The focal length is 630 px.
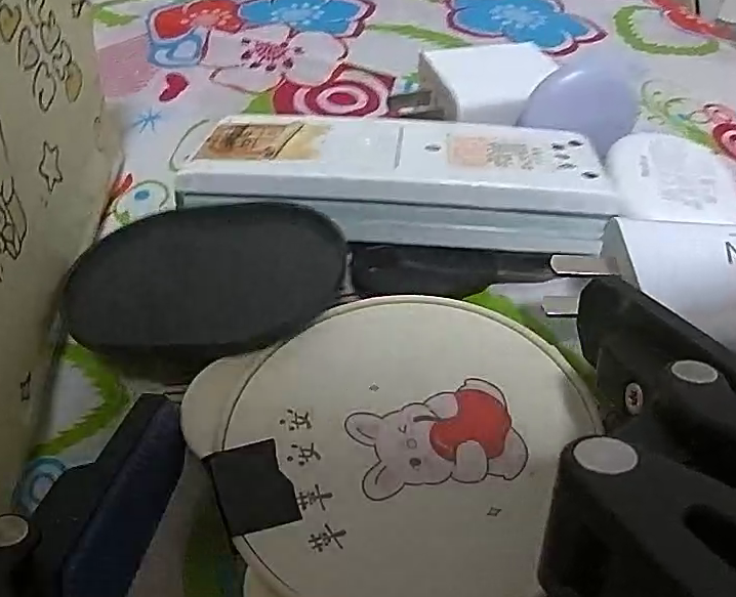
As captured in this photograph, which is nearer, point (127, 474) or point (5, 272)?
point (127, 474)

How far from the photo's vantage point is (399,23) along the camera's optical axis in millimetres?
284

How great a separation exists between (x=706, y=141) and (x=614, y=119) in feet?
0.19

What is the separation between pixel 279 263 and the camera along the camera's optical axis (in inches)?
5.68

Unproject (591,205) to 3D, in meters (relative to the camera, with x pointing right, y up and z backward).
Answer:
(0.058, 0.023, -0.155)

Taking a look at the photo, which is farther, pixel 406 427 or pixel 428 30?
pixel 428 30

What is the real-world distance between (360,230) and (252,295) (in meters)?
0.04

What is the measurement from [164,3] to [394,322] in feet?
0.92

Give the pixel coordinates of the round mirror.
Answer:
(412, 475)

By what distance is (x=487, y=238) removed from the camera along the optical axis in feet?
0.53

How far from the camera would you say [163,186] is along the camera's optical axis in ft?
0.65

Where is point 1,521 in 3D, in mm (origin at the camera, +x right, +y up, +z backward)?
(-52, -33, -75)

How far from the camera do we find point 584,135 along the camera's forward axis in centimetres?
18.6

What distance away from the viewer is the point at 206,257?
0.483 feet

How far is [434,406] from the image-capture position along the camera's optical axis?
0.388 feet

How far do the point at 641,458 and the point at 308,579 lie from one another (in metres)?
0.06

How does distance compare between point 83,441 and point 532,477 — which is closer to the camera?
point 532,477

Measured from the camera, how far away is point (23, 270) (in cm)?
12.8
